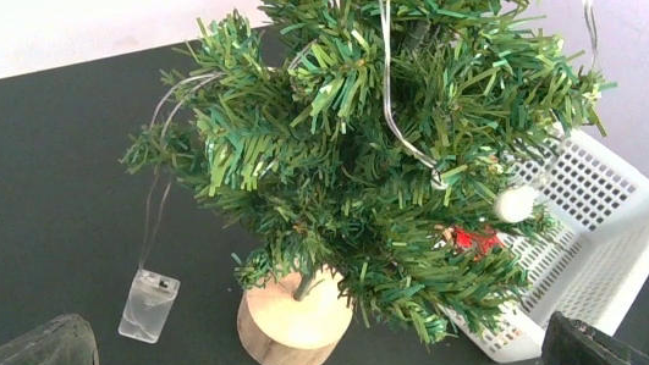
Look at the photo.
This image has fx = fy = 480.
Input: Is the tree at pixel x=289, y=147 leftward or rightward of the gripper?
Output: Relative to the end effector, the tree at pixel x=289, y=147 falls on the left.
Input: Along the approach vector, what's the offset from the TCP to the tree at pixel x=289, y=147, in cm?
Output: Looking down the gripper's axis, the fingertips are behind the tree at pixel x=289, y=147 by 13.4 cm.
